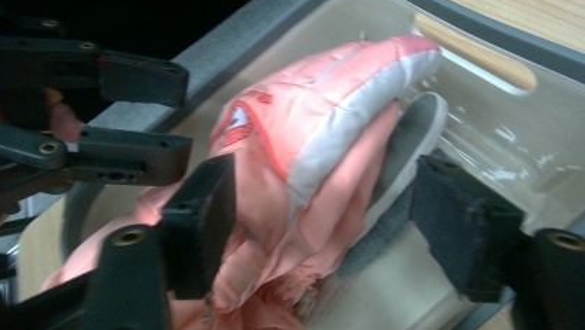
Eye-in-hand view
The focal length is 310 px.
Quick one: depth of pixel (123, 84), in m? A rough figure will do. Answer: 0.15 metres
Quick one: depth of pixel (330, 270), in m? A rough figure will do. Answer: 0.15 metres
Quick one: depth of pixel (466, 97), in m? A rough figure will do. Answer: 0.20 metres
